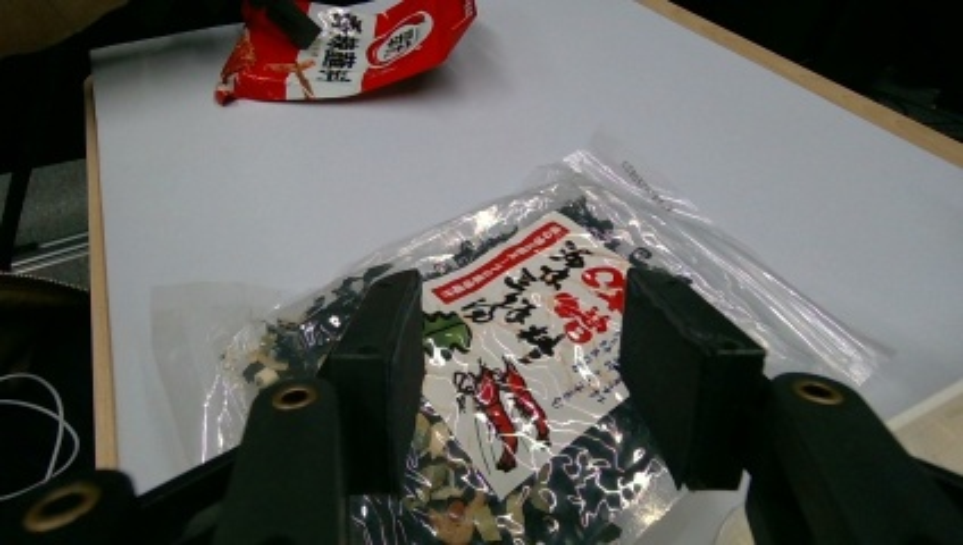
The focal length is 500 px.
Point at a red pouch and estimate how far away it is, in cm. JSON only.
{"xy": [350, 44], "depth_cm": 42.9}
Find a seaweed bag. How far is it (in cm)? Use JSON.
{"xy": [512, 330], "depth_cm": 20.9}
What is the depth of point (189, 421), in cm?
19.0
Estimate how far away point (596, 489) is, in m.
0.17
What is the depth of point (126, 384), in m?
0.22
